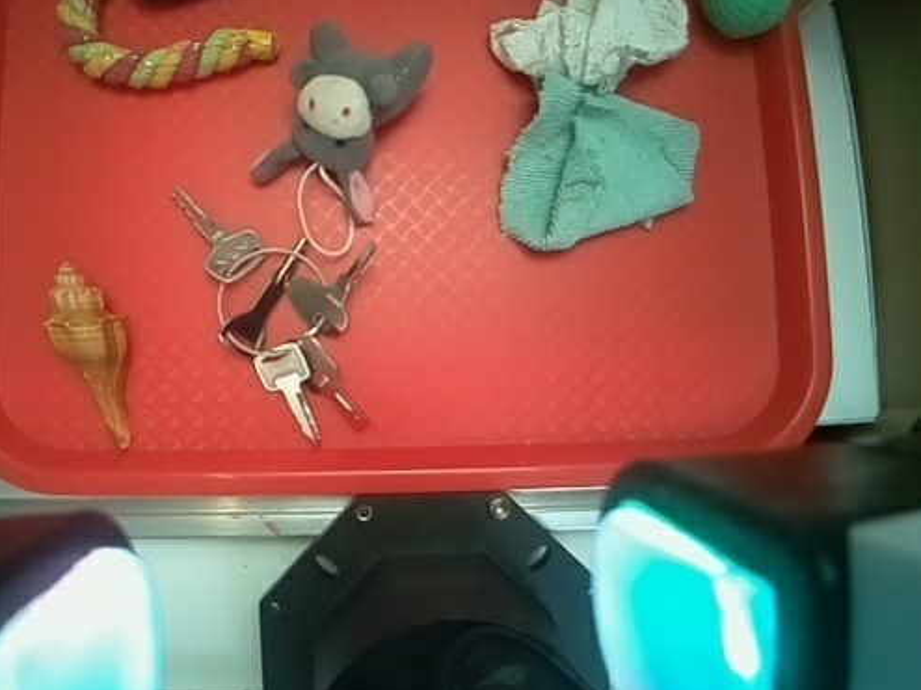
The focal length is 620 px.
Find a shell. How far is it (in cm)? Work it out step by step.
Pixel: (92, 346)
Opposite edges: (76, 367), (127, 335)
Apparent size = sqrt((127 - 76)^2 + (367 - 335)^2) = 60 px
True size ≈ 2.7 cm
Distance = focal length * true size / apparent size = 620 * 2.7 / 60 = 27.9 cm
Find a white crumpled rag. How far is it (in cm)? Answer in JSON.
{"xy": [600, 13], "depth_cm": 27.8}
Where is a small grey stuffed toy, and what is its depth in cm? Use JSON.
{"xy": [337, 108], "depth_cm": 26.1}
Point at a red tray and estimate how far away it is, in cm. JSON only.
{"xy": [782, 252], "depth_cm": 28.7}
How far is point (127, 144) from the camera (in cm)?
29.9
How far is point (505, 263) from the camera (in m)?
0.29
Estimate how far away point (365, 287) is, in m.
0.29
